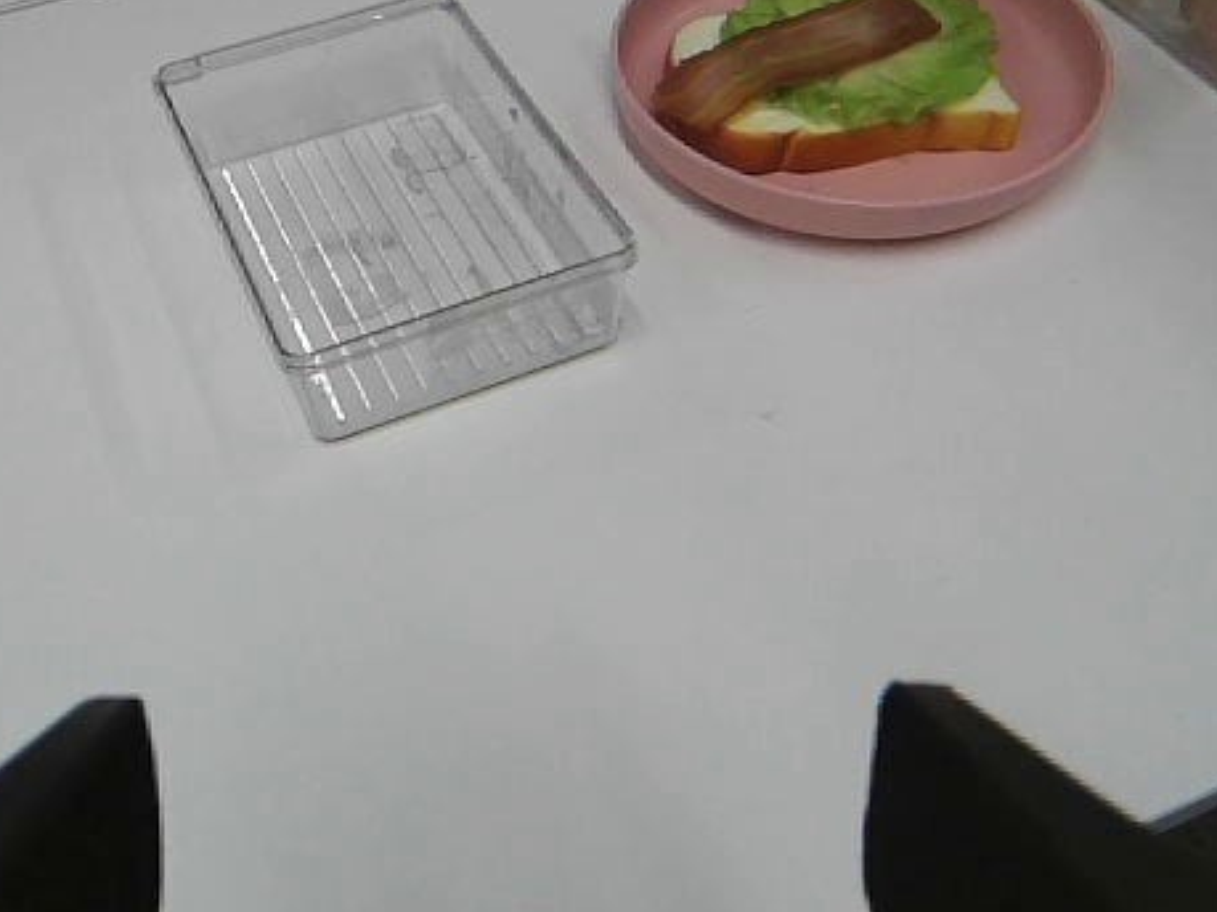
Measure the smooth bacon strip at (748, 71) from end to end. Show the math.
Actual size ≈ 12.5 cm
Edge pixels: (654, 111), (916, 2)
Size in pixels = √((916 − 654)² + (111 − 2)²) = 284 px
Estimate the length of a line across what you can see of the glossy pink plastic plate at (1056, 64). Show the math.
Actual size ≈ 20.3 cm
Edge pixels: (616, 79), (1112, 79)
Size in pixels = 1112 − 616 = 496 px
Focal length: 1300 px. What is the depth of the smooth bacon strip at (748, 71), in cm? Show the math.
Depth = focal length × actual size / size in pixels = 1300 × 12.5 / 284 = 57.2 cm
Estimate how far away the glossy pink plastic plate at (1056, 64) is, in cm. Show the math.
Depth = focal length × actual size / size in pixels = 1300 × 20.3 / 496 = 53.2 cm
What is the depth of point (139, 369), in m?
0.498
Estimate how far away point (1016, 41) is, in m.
0.589
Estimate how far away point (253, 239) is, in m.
0.544
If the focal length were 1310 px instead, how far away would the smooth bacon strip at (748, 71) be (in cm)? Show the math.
Depth = focal length × actual size / size in pixels = 1310 × 12.5 / 284 = 57.7 cm
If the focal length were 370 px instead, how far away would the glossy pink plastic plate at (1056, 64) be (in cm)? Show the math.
Depth = focal length × actual size / size in pixels = 370 × 20.3 / 496 = 15.1 cm
